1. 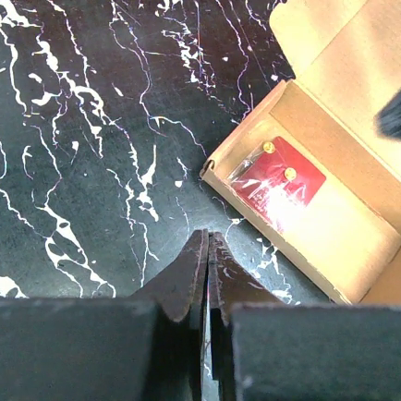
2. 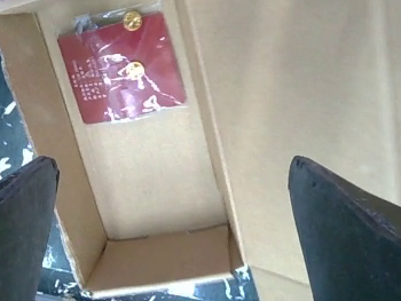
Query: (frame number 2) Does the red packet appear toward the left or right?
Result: Left
